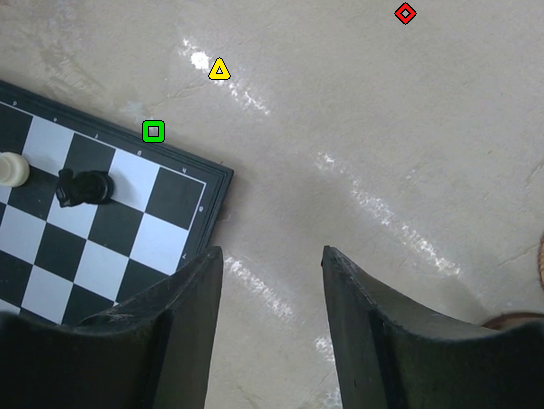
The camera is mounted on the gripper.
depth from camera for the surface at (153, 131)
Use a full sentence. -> The camera sees the surface at (153, 131) at a depth of 27.1 cm.
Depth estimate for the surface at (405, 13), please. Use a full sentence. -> Along the camera's viewing axis, the surface at (405, 13) is 24.0 cm out.
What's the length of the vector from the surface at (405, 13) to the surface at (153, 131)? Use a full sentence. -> The distance from the surface at (405, 13) to the surface at (153, 131) is 19.8 cm.
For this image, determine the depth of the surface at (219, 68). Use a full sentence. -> The distance between the camera and the surface at (219, 68) comes out to 26.1 cm.
